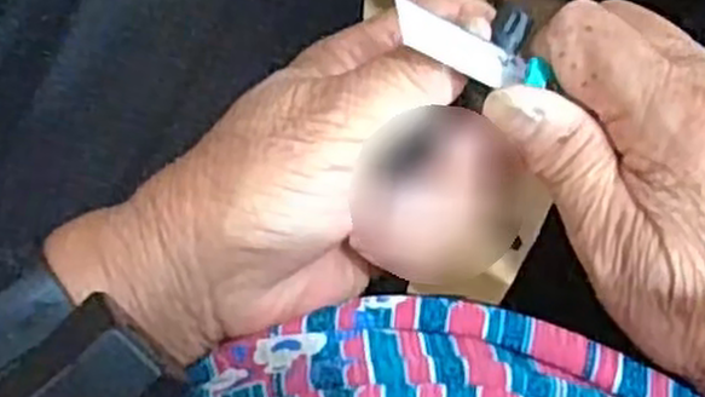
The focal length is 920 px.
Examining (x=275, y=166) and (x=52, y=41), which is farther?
(x=52, y=41)

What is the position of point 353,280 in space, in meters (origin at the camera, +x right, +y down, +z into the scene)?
(0.000, 0.026, 0.293)

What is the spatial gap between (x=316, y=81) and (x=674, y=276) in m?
0.112

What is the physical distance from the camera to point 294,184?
250mm

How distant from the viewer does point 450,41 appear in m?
0.258

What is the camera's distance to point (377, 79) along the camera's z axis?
258 millimetres

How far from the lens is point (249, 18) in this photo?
321 millimetres

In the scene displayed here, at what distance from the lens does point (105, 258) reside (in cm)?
25.5

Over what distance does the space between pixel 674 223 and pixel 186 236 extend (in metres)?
0.132

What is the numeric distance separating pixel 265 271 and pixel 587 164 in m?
0.095

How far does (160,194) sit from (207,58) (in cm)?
6.7

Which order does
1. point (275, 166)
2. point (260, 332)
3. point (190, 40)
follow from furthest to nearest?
point (190, 40), point (260, 332), point (275, 166)

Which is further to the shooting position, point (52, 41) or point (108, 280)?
point (52, 41)

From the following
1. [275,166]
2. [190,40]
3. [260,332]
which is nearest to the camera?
[275,166]

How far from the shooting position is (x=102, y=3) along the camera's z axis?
30.4 cm

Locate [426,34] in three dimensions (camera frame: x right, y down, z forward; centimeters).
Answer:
(2.0, -4.5, 25.4)

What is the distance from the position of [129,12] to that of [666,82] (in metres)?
0.171

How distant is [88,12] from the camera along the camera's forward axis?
303mm

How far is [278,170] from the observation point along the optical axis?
249 millimetres

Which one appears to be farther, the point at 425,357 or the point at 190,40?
the point at 190,40

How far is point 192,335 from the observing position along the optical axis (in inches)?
10.70

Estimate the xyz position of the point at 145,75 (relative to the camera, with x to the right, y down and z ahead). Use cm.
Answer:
(-6.7, -4.0, 29.9)
